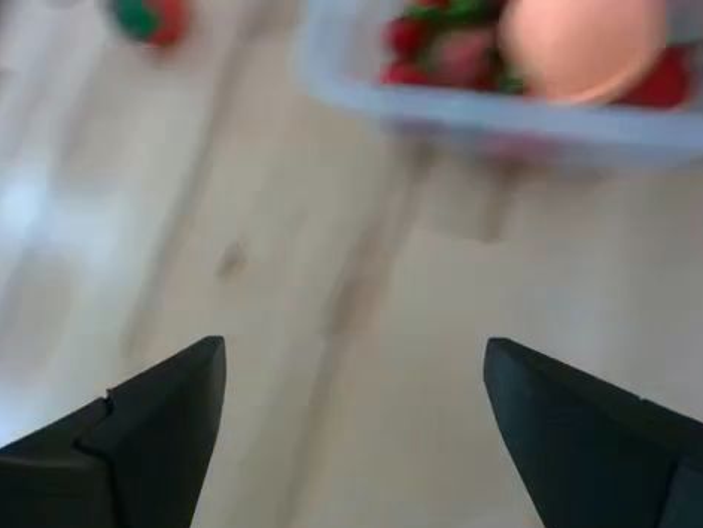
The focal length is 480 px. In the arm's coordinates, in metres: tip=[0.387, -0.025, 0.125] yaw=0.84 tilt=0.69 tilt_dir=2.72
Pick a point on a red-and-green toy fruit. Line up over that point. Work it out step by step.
Red-and-green toy fruit: at (145, 21)
Where the gripper would land: (400, 389)
Error right in the image: about -0.132 m
Error up in the image: about 0.209 m
Image right, in the arm's axes = (cos(yaw), sin(yaw)) = (cos(0.84), sin(0.84)) = (0.667, 0.745)
Image up, in the arm's axes = (-sin(yaw), cos(yaw)) = (-0.745, 0.667)
Move = error right * image right + error up * image up = -0.132 * (0.667, 0.745) + 0.209 * (-0.745, 0.667) = (-0.244, 0.041) m
Goal = tip + move = (0.387, -0.025) + (-0.244, 0.041) = (0.143, 0.016) m
Length of the move = sqrt((-0.244)^2 + 0.041^2) = 0.247 m
Lined up before the move (within 0.02 m)? 0.247 >= 0.02, so no
